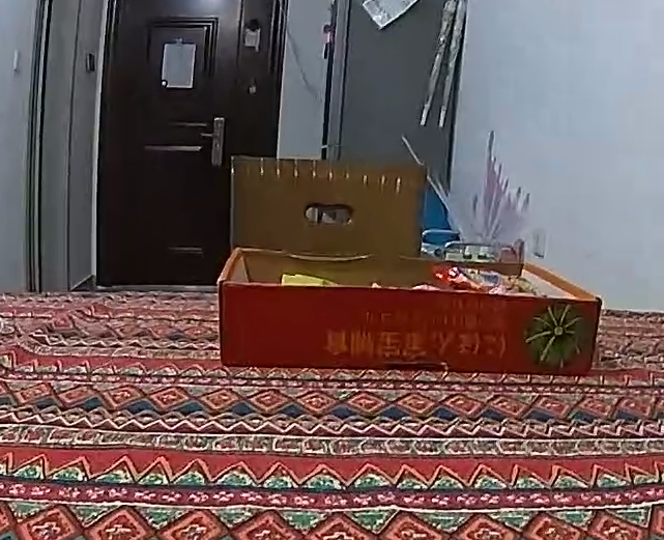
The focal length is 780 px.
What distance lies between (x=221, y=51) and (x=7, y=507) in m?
4.770

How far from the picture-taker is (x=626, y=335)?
0.826 m

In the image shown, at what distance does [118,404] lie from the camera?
0.519m

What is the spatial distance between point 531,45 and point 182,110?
2981 millimetres

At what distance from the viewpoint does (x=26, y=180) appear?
3530mm

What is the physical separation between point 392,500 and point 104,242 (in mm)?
4789

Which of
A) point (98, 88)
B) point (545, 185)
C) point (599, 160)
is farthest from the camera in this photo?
point (98, 88)

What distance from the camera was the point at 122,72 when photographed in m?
4.782

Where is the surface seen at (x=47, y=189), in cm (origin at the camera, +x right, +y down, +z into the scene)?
(-155.2, -47.8, 403.4)

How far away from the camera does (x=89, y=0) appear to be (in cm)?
437.0

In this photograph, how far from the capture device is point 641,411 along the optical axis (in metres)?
0.549

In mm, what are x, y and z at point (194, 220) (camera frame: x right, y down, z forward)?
(-889, -334, 4971)

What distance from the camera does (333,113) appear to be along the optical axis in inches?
129.90

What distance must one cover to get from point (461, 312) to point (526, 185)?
1807 mm

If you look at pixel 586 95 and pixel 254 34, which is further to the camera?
pixel 254 34

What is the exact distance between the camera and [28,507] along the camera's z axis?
1.157 feet

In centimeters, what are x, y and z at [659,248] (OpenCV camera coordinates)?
(66.3, -6.0, 148.9)

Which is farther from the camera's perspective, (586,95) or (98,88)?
(98,88)

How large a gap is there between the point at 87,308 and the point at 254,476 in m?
0.471

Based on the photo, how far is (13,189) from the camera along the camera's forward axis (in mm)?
3373

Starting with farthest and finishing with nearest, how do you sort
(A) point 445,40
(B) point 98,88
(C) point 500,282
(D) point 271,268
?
(B) point 98,88 → (A) point 445,40 → (D) point 271,268 → (C) point 500,282

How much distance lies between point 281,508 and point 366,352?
0.862 ft
